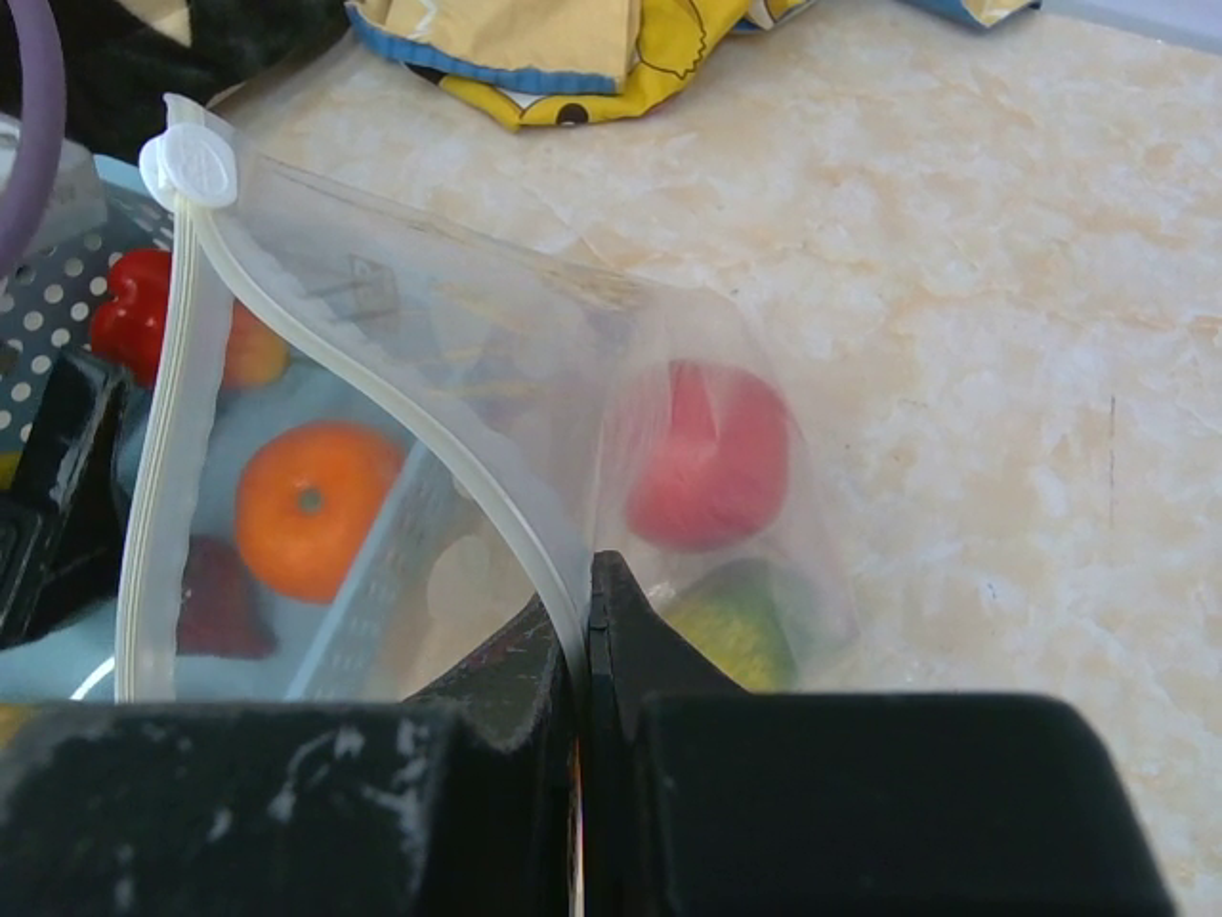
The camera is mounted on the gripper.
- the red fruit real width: 6.6 centimeters
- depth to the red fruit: 32.9 centimeters
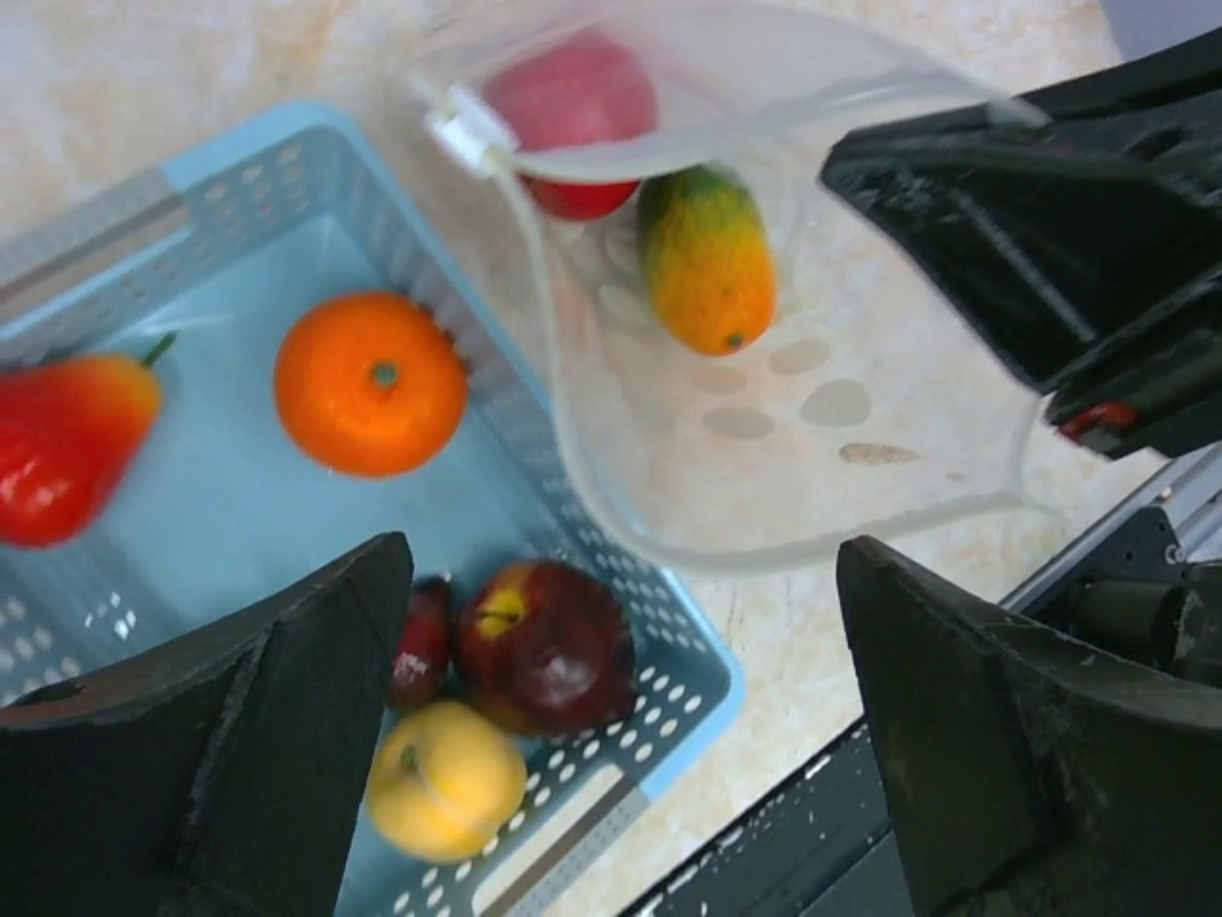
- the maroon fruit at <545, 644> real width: 7.6 centimeters
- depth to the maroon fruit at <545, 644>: 30.3 centimeters
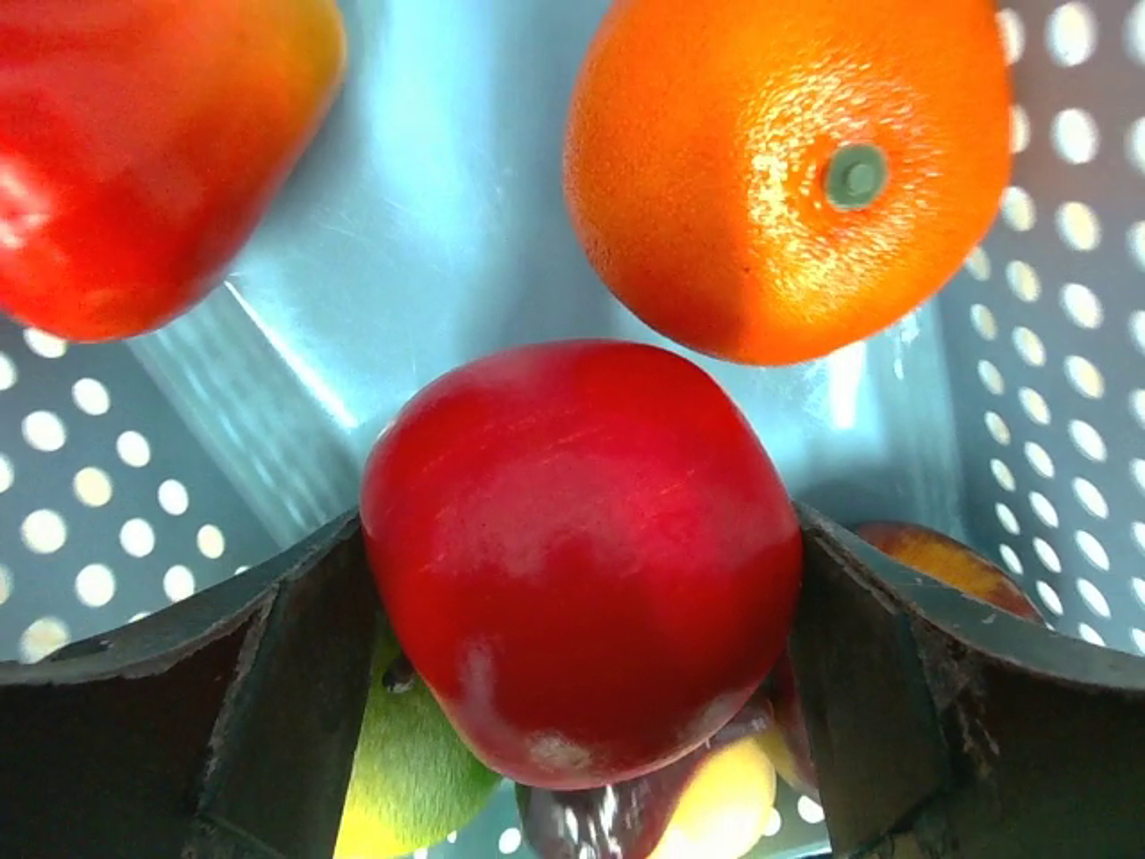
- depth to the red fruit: 9.9 centimeters
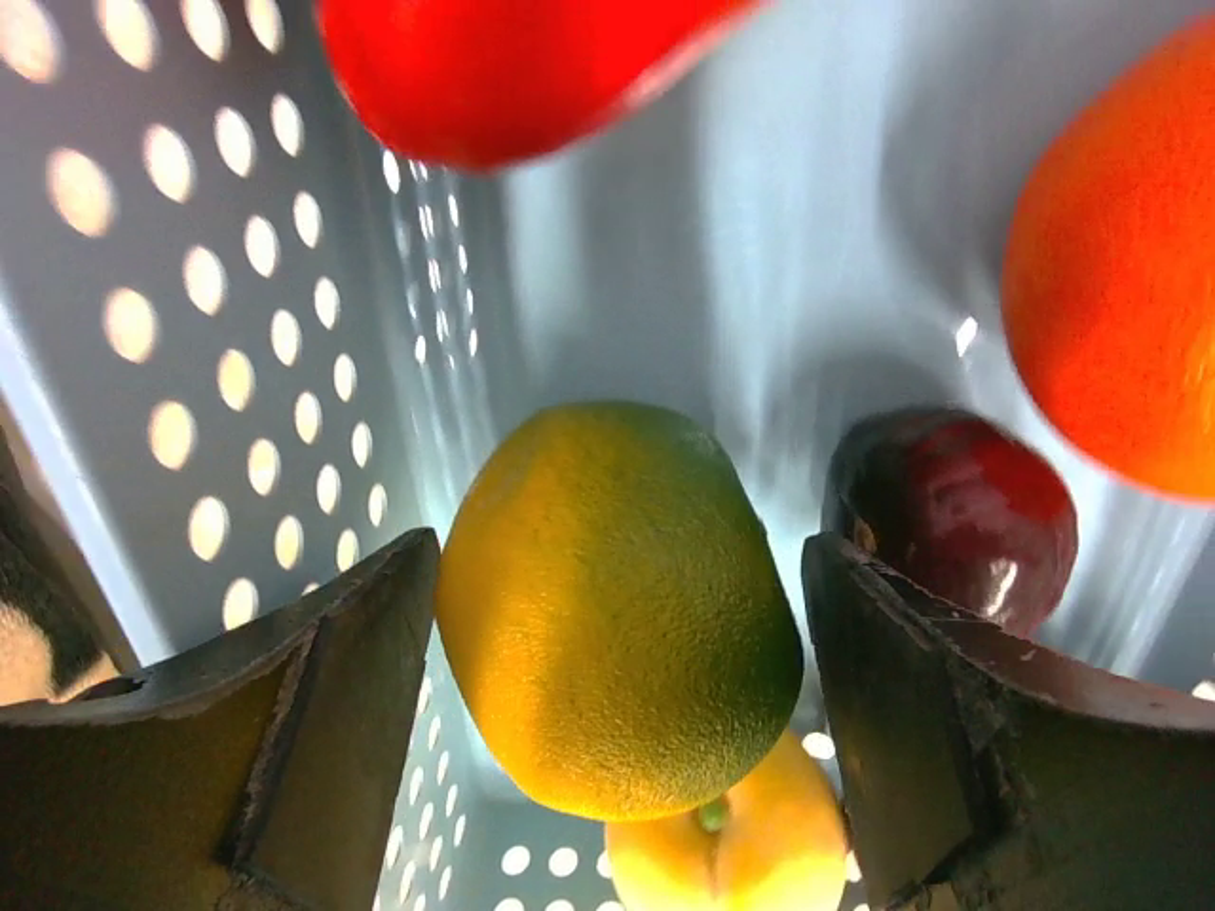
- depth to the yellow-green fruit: 11.8 centimeters
